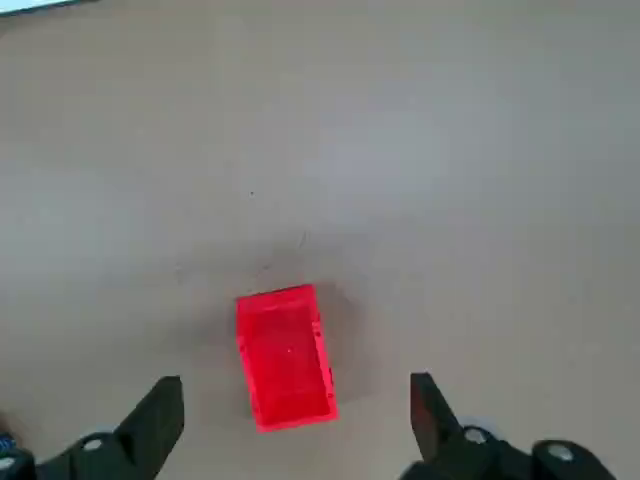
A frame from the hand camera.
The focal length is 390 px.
Q: Is the red box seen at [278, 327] to the gripper's left or to its right?
A: left
Q: In the direction the gripper is pointing, how far off is the red box, in centimeters? A rough figure will do.
A: around 41 cm
